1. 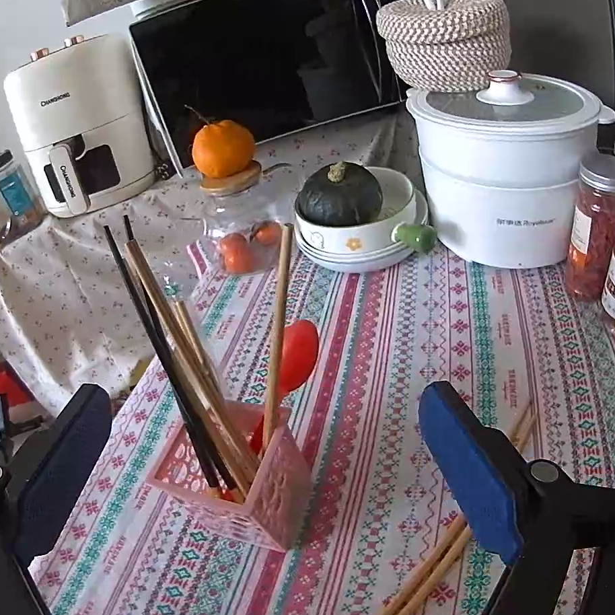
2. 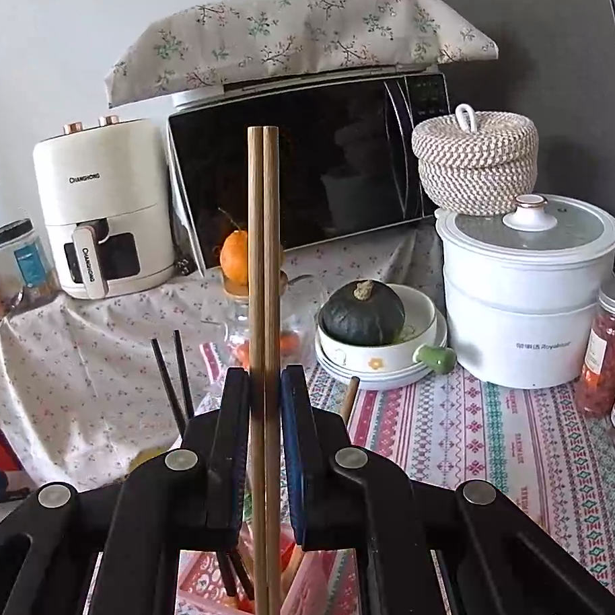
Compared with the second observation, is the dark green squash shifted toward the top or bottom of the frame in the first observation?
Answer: top
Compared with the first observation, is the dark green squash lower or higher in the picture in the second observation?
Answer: lower
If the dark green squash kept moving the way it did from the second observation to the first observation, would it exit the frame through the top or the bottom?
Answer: the top
